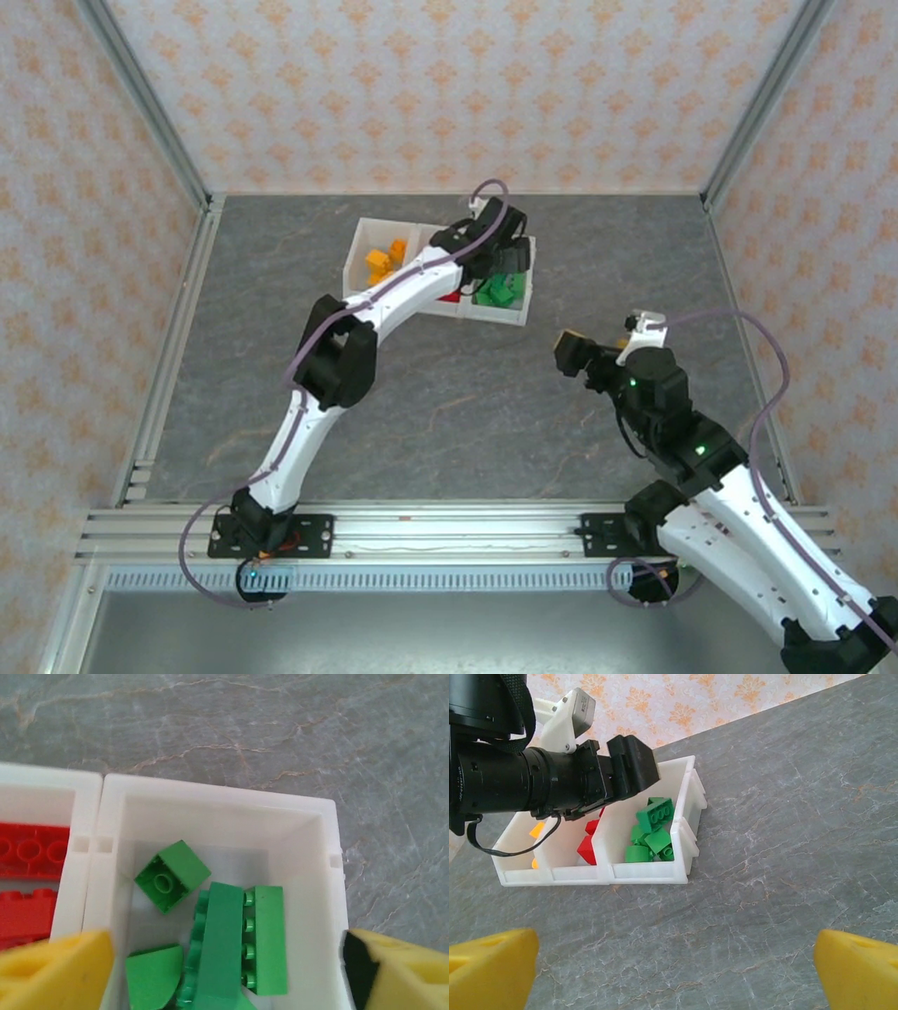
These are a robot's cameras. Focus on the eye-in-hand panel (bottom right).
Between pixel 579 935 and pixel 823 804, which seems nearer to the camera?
pixel 823 804

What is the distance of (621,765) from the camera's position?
0.278 meters

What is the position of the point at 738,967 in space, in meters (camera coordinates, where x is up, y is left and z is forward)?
(-0.132, -0.064, 0.281)

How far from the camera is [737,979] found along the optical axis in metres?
0.274

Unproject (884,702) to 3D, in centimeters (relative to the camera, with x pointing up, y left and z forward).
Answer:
(21.1, -32.0, 41.7)

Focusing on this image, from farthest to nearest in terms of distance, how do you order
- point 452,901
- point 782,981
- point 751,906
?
1. point 452,901
2. point 751,906
3. point 782,981

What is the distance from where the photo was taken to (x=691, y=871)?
37.5 cm

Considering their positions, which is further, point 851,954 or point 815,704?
point 815,704

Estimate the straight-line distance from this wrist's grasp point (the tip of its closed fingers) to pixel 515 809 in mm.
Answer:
210

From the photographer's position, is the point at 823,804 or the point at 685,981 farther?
the point at 823,804

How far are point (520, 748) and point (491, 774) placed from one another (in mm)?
32

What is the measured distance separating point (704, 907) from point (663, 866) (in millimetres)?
71

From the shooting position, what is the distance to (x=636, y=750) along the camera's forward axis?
0.280 m

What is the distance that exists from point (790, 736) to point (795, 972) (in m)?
0.367

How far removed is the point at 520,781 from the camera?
0.229 metres

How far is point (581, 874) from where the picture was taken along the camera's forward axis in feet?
1.307

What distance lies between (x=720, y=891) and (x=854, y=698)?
0.401 m

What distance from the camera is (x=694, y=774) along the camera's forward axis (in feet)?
1.259

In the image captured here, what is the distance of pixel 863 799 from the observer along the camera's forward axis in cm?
33.5

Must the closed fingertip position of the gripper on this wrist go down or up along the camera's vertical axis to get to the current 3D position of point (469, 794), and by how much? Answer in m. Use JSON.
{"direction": "up", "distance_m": 0.068}

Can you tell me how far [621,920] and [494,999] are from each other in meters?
0.311

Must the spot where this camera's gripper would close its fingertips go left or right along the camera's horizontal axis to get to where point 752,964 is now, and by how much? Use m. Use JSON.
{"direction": "right", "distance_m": 0.077}

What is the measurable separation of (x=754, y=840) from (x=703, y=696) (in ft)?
1.133

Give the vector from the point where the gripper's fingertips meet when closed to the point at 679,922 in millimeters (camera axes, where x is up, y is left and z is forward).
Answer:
(-68, -3, 245)

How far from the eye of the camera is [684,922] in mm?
335

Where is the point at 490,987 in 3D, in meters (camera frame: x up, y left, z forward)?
(-0.039, 0.048, 0.071)

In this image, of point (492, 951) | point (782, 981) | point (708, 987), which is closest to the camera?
point (492, 951)
